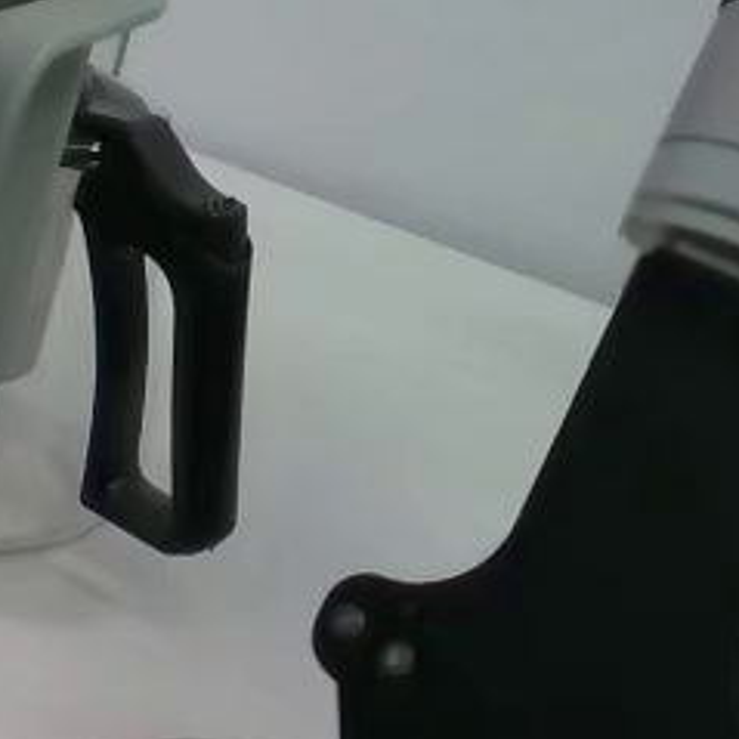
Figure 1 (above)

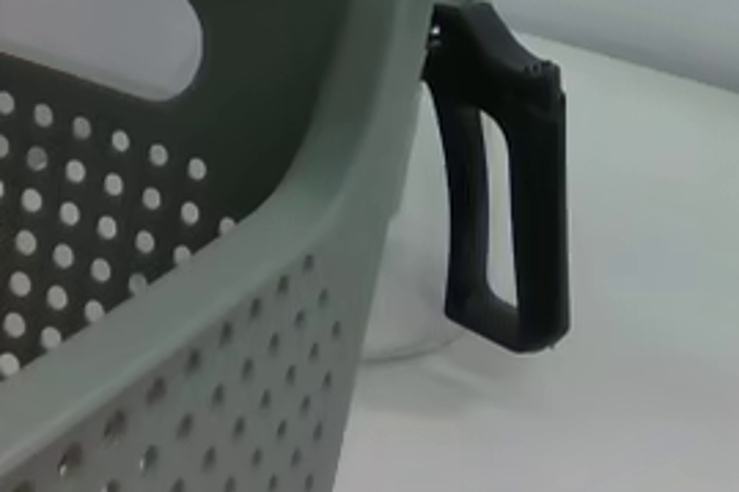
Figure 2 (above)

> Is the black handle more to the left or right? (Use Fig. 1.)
Left
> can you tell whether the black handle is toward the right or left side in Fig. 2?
Right
